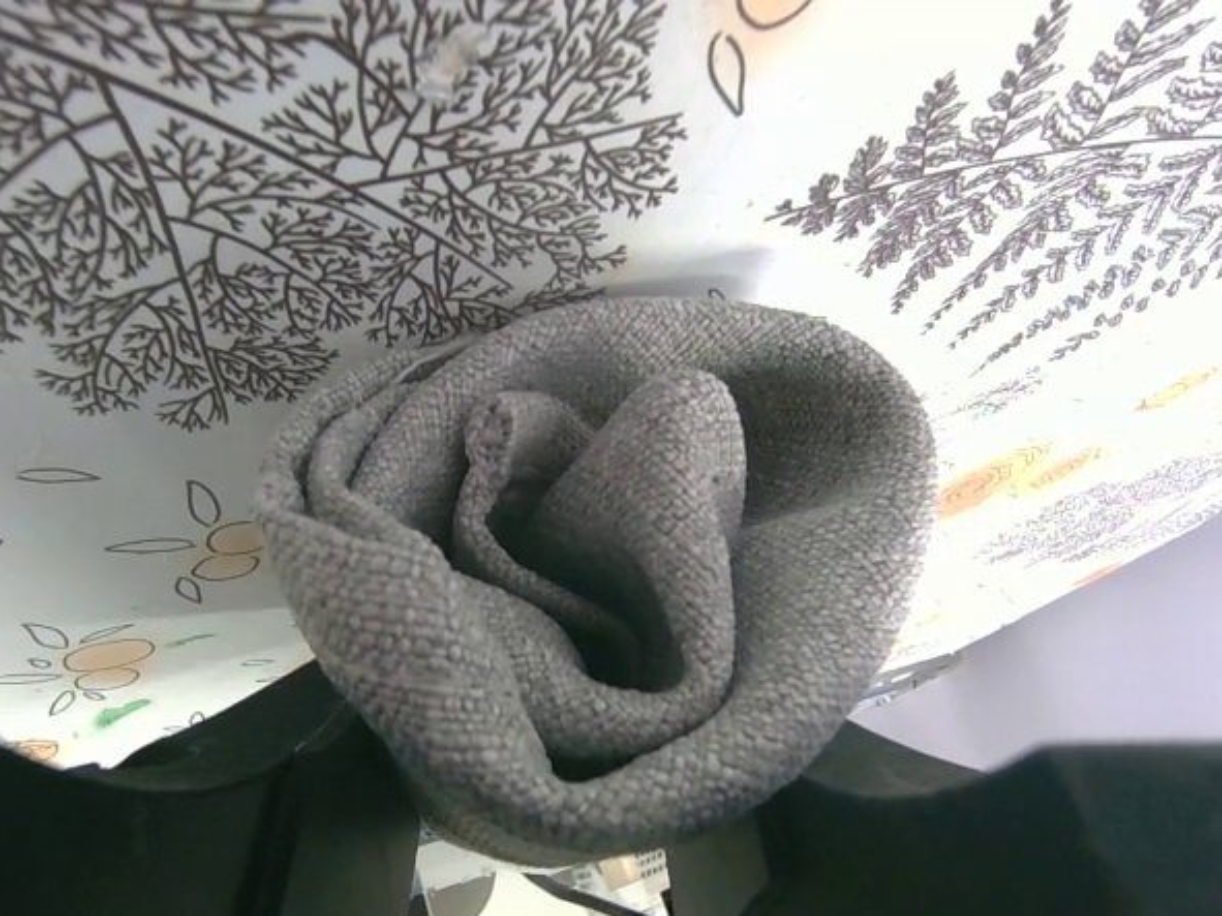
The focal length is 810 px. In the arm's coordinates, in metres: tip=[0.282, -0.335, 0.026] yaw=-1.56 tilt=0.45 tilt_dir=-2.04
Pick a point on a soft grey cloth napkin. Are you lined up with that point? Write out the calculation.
Soft grey cloth napkin: at (598, 548)
Spot straight below the gripper: (519, 563)
Gap right in the image ~ 0.001 m
Gap up in the image ~ 0.061 m
Image right, in the arm's axes = (cos(yaw), sin(yaw)) = (cos(-1.56), sin(-1.56)) = (0.011, -1.000)
Image up, in the arm's axes = (-sin(yaw), cos(yaw)) = (1.000, 0.011)
Move = gap right * image right + gap up * image up = 0.001 * (0.011, -1.000) + 0.061 * (1.000, 0.011) = (0.061, 0.000) m
Target = tip + move = (0.282, -0.335) + (0.061, 0.000) = (0.343, -0.335) m
Distance to move = sqrt(0.061**2 + 0.000**2) = 0.061 m
Lined up (within 0.02 m)? 0.061 >= 0.02, so no
